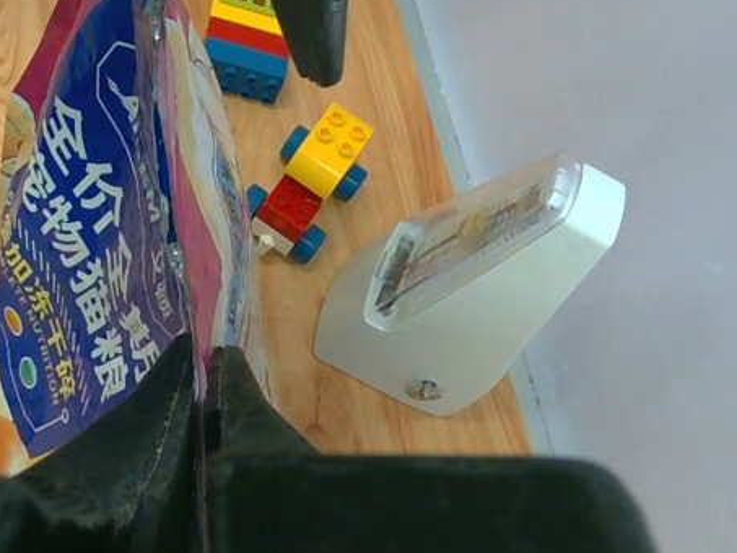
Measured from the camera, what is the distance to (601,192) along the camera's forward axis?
0.34m

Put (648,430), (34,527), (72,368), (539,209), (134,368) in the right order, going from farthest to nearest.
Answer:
(648,430)
(539,209)
(72,368)
(134,368)
(34,527)

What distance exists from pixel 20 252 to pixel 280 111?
0.34 m

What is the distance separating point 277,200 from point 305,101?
0.436 feet

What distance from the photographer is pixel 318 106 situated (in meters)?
0.55

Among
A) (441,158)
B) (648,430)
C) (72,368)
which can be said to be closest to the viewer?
(72,368)

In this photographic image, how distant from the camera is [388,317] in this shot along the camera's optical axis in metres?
0.42

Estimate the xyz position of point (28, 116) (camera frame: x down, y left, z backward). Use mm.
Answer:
(-51, 107, -205)

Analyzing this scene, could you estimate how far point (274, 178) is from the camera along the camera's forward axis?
0.51 metres

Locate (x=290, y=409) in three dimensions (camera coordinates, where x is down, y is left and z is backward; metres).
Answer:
(0.085, 0.051, -0.446)

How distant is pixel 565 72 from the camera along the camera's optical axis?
49.7 cm

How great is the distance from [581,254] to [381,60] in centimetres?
32.2

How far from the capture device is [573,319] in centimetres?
50.5

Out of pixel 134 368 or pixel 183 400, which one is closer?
pixel 183 400

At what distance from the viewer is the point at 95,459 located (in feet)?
0.26

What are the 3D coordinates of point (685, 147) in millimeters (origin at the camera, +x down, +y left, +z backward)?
(-71, -171, -421)

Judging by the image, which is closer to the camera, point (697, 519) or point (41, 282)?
point (41, 282)

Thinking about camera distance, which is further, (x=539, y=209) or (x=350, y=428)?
(x=350, y=428)

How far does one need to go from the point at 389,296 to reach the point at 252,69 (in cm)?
20.1

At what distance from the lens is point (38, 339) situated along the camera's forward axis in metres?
0.22

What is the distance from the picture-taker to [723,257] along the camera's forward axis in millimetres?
406

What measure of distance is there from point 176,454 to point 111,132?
0.11 m

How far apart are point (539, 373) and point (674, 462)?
114 mm
